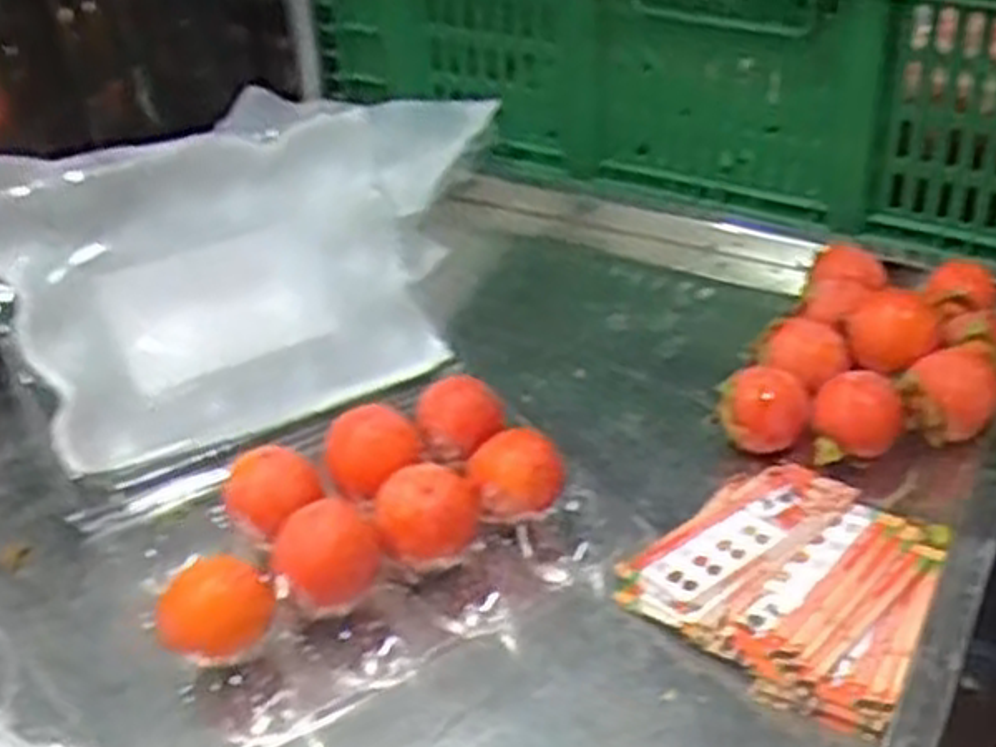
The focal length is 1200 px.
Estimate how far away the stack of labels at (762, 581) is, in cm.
51.6
